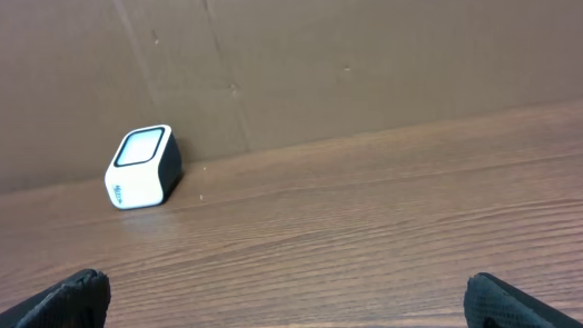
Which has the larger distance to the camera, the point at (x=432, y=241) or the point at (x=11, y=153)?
the point at (x=11, y=153)

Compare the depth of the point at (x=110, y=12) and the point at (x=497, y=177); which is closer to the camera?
the point at (x=497, y=177)

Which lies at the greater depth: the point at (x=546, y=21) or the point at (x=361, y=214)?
the point at (x=546, y=21)

